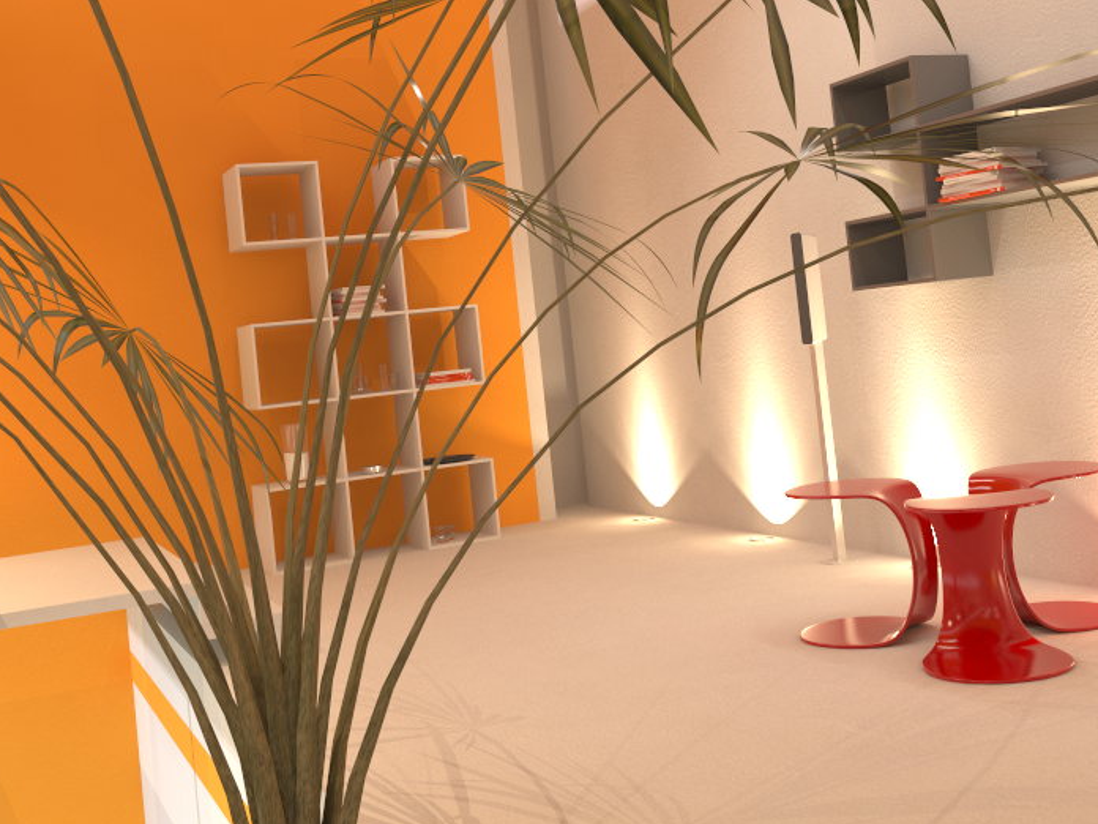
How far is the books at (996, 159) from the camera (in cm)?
467.5
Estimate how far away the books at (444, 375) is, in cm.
726.2
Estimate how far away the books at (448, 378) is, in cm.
727.4
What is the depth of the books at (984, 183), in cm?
467.2
